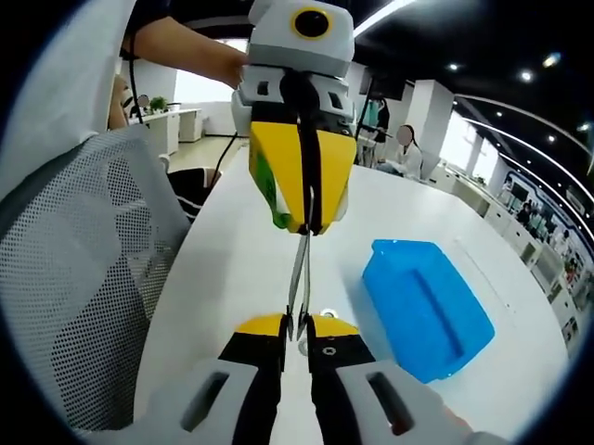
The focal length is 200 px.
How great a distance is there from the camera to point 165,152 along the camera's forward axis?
2.486 m

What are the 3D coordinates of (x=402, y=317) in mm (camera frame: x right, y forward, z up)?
(96, 150, -85)

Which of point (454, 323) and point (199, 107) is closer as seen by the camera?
point (454, 323)

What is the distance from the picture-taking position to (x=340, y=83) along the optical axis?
11.9 cm

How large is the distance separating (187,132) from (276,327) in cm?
426.2

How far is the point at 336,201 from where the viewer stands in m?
0.080

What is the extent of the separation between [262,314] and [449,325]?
23.2cm

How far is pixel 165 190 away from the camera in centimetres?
21.0

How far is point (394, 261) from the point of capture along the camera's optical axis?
0.233m

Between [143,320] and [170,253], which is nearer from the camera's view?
[143,320]

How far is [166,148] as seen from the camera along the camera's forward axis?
2.464m

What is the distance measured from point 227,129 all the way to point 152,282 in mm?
4438

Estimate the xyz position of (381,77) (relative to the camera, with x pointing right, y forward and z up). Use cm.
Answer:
(77.3, 130.5, 139.0)

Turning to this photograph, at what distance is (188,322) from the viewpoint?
0.456ft

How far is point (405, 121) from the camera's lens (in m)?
3.619

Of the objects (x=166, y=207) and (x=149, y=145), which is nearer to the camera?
(x=149, y=145)

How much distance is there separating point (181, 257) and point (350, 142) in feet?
0.686
